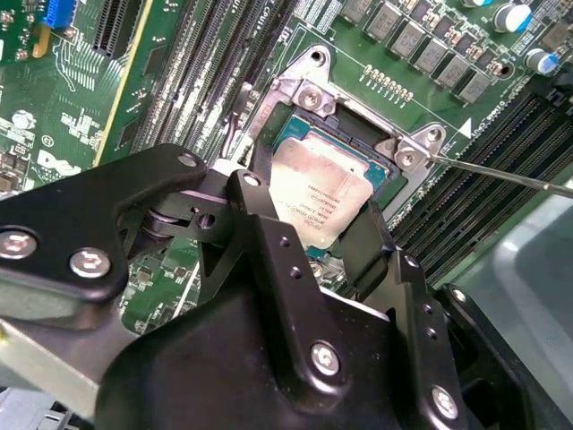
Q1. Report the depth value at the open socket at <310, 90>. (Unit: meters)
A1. 0.132 m

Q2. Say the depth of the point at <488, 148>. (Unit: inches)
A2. 5.7 in

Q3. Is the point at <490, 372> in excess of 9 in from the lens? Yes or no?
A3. no

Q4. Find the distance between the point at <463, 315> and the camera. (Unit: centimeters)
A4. 11.1 cm

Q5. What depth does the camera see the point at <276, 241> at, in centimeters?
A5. 8.7 cm

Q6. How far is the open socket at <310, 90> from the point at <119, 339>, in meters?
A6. 0.104 m

